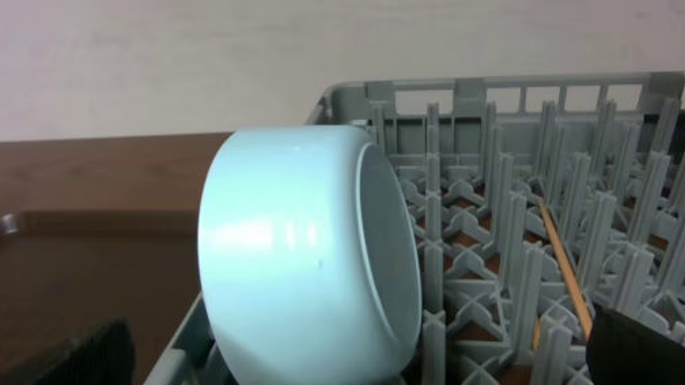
L/R of the white bowl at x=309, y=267 w.r.t. gripper: Left.
the white bowl depth along approach from the jaw tips: 1.6 inches.
